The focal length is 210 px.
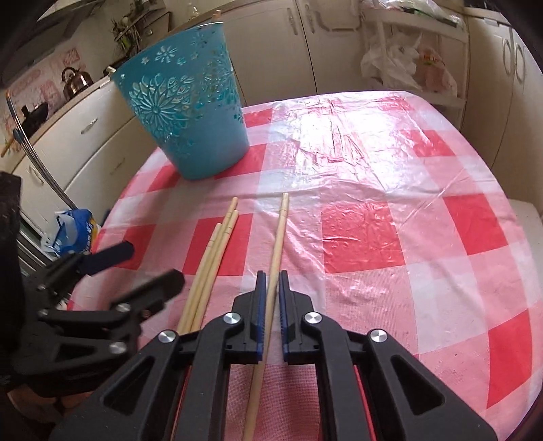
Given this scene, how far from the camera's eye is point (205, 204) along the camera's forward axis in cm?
19.9

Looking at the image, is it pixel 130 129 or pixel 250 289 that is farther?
pixel 130 129

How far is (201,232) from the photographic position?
17.7 cm

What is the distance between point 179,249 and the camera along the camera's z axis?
172mm

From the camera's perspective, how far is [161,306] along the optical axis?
0.10m

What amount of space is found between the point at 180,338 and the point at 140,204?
0.23 meters

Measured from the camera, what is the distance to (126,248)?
0.16 metres

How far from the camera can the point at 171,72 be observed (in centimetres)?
12.3

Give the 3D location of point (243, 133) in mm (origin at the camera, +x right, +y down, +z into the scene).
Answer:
(-35, -109, 224)

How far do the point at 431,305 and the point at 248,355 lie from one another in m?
0.11

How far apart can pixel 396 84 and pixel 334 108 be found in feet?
1.57

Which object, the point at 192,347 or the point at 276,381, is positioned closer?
the point at 192,347

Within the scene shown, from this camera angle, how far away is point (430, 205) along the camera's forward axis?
13.3 centimetres

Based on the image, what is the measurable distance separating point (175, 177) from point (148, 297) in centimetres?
19.3

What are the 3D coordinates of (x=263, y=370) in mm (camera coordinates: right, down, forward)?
(-5, 82, 99)

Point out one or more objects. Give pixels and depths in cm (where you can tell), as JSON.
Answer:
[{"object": "teal cut-out basket", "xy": [183, 115], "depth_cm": 16.1}, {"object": "kettle", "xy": [76, 81]}, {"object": "red-checked tablecloth", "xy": [390, 237], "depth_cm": 12.9}, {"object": "blue bag", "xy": [73, 227]}]

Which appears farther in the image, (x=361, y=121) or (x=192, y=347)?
(x=361, y=121)

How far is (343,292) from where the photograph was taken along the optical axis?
116mm
